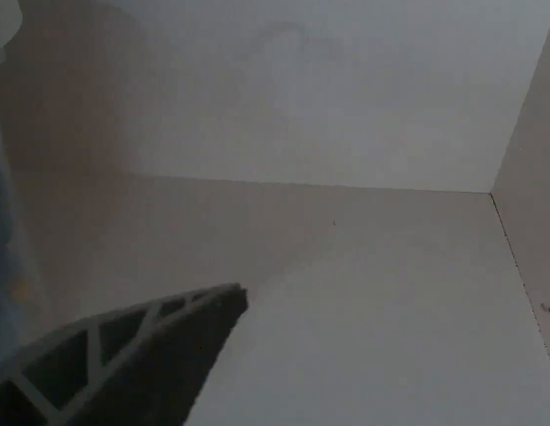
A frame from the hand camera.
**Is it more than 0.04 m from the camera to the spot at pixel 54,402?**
Yes

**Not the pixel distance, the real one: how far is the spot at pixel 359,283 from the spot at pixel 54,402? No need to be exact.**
About 0.33 m

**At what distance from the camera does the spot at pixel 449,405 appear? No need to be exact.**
About 0.31 m

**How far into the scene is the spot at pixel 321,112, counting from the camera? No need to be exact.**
About 0.42 m

